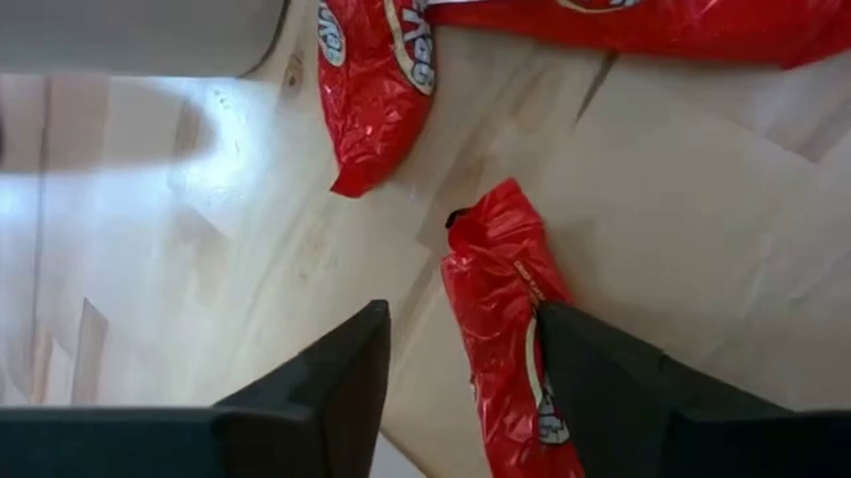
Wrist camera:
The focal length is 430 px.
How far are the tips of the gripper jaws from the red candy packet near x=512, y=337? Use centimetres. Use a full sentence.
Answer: Measured at the fingertips, my distance to the red candy packet near x=512, y=337 is 1.3 centimetres.
